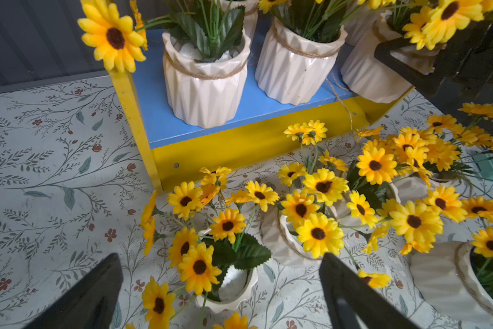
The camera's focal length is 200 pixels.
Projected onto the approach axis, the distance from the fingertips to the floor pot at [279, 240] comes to 126mm.
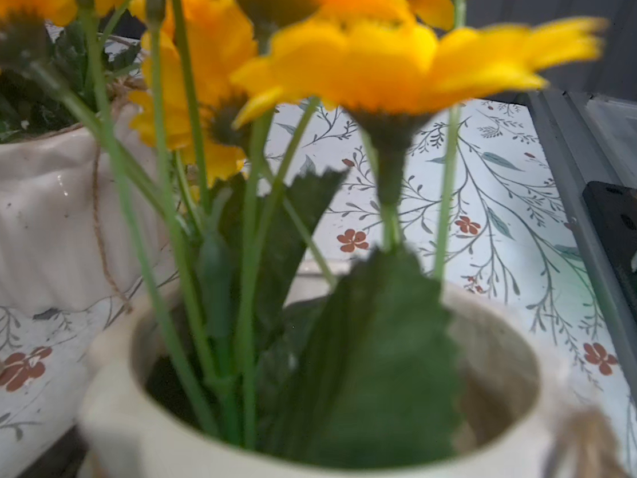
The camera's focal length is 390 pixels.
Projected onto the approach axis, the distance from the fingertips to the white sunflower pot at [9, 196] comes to 62mm.
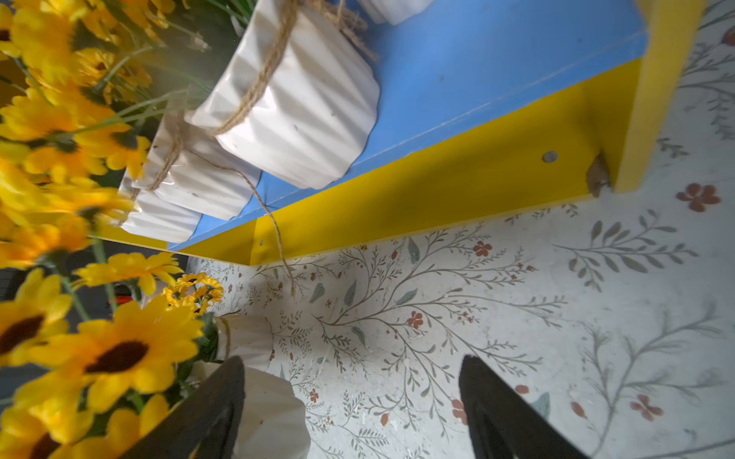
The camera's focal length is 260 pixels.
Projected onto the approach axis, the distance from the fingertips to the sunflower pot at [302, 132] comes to 77mm.
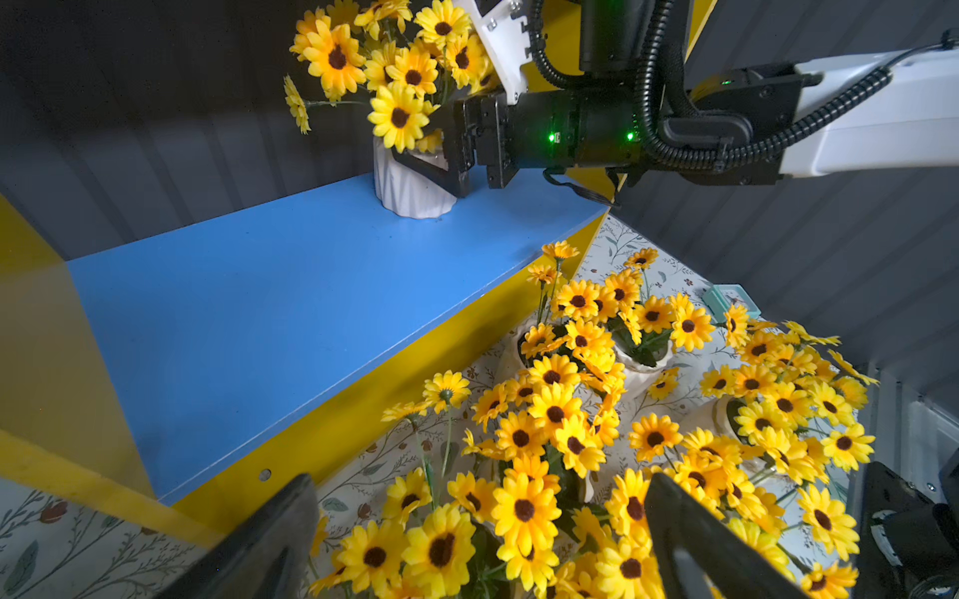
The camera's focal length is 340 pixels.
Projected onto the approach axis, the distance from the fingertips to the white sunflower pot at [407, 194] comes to 274mm.
